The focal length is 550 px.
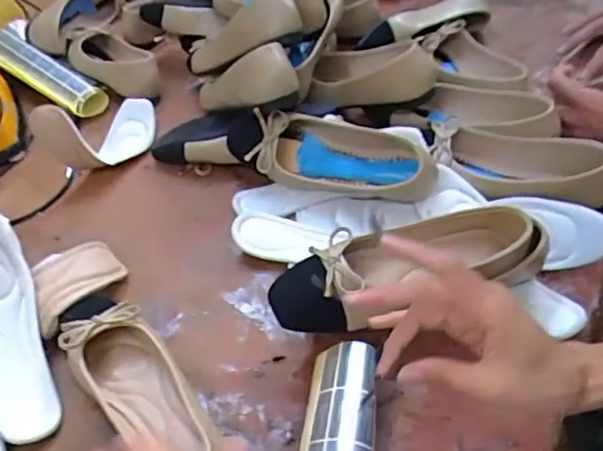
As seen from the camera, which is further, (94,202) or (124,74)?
(124,74)

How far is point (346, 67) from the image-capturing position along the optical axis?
750 millimetres

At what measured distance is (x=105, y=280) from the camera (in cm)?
56.8

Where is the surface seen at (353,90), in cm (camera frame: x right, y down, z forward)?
(6.4, -16.6, 67.3)

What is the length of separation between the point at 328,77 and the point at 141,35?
13.89 inches

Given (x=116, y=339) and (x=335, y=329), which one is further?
(x=116, y=339)

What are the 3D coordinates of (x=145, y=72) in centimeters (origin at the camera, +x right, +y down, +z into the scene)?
(-22.6, -22.2, 79.5)

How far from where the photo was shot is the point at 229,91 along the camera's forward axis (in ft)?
2.091

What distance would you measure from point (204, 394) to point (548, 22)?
0.728m

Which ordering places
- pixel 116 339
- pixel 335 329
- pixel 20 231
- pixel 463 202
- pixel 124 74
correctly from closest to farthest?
pixel 335 329, pixel 116 339, pixel 463 202, pixel 20 231, pixel 124 74

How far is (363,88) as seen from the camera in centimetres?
67.1

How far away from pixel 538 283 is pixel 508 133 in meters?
0.185

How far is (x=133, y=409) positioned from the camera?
1.604ft

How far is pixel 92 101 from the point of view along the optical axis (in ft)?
2.590

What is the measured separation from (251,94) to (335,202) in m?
0.158

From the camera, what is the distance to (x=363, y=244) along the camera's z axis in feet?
1.675

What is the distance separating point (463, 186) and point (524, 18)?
0.457 m

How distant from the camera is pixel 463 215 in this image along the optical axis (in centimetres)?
50.6

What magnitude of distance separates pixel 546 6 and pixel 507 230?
22.61 inches

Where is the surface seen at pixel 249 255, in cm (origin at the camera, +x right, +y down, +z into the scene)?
(-5.7, 3.3, 59.9)

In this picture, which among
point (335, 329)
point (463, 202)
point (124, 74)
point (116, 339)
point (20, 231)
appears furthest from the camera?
point (124, 74)

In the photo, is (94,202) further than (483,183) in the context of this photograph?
Yes

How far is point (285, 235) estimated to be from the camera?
0.591m
